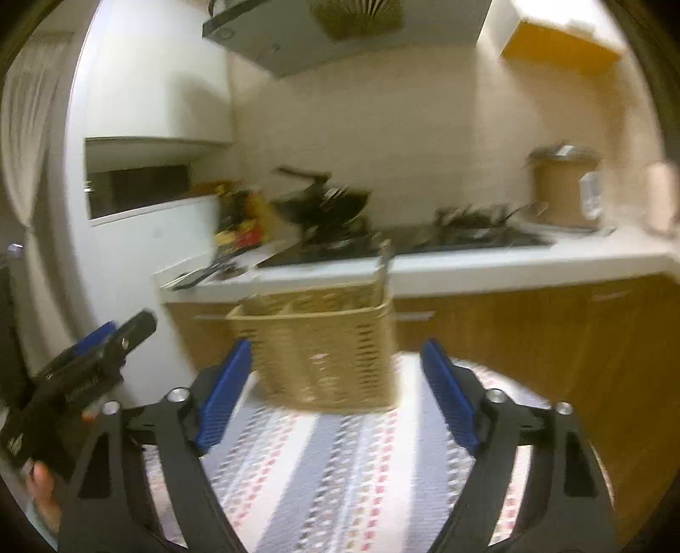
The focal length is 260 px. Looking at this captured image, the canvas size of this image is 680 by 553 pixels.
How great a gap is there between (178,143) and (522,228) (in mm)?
1220

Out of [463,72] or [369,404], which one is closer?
[369,404]

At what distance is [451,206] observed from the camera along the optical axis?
0.915 m

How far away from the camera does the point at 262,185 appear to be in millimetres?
1100

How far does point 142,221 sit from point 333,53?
95.0cm

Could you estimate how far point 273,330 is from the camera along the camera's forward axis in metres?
0.273

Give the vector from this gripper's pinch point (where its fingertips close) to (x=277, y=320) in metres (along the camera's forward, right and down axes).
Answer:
(0.136, -0.064, 0.008)

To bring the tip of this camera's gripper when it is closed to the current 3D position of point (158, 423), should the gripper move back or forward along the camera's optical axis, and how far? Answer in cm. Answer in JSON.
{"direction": "back", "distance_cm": 7.1}

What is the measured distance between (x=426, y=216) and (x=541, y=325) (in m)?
0.640

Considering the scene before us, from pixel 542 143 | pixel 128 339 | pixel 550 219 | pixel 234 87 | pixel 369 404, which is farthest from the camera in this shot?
pixel 234 87

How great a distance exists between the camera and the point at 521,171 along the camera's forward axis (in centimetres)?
77.7

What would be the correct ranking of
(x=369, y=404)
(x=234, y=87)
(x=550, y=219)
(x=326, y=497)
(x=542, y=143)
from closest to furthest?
(x=326, y=497)
(x=369, y=404)
(x=550, y=219)
(x=542, y=143)
(x=234, y=87)

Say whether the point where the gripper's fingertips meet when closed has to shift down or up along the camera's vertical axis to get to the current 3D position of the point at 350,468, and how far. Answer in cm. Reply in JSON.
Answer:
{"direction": "down", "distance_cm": 16.0}

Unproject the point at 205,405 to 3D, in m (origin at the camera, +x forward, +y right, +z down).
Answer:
(0.072, -0.045, 0.043)

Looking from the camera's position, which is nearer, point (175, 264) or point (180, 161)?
point (175, 264)

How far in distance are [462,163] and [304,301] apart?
858mm

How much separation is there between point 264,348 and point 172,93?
101.8 cm

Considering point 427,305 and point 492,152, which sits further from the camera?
point 492,152

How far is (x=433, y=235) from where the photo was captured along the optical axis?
0.644m

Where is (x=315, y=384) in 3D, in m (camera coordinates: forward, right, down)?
(0.292, -0.027, 0.127)

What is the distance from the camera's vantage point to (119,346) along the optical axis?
11.4 centimetres

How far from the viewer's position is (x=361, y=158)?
3.117 ft

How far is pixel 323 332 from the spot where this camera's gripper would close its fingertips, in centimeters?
13.2

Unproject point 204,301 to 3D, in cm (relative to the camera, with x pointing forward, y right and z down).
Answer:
(61.7, -34.8, 6.4)

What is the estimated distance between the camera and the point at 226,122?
98.8 centimetres

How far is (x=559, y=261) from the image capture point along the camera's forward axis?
350mm

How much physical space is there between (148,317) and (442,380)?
0.186 meters
